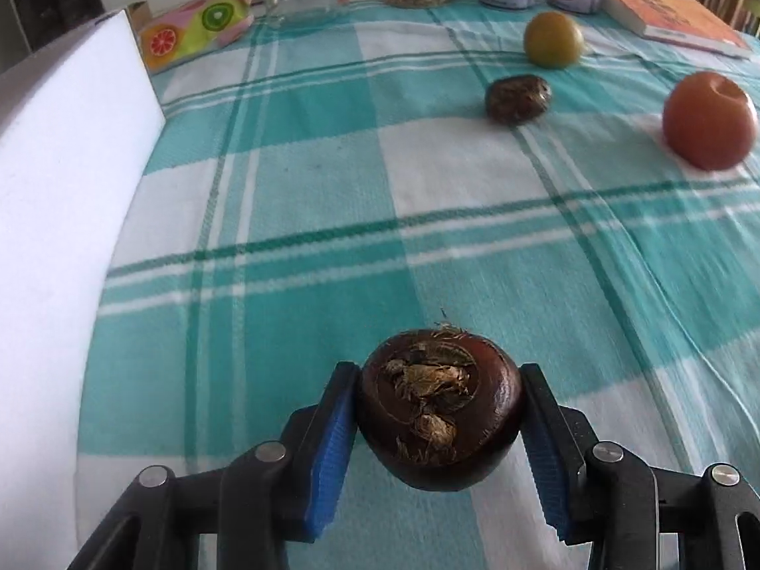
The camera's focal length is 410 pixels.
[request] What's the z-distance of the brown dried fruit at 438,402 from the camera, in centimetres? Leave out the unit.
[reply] 9
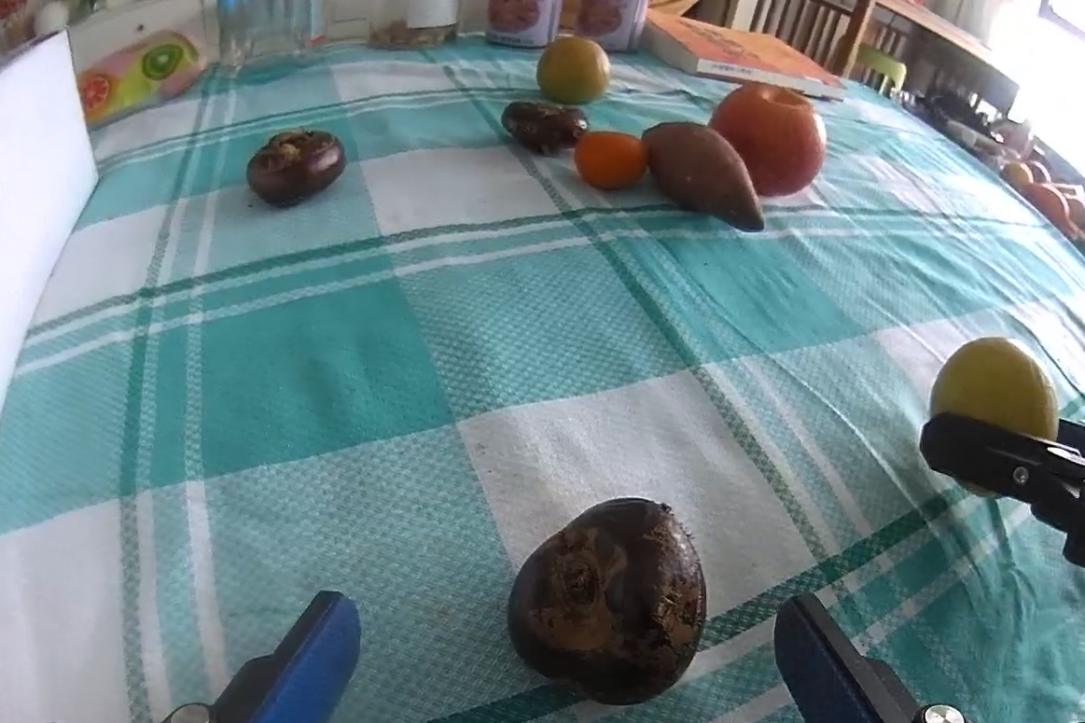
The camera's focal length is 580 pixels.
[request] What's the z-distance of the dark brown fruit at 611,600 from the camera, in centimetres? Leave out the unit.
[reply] 10
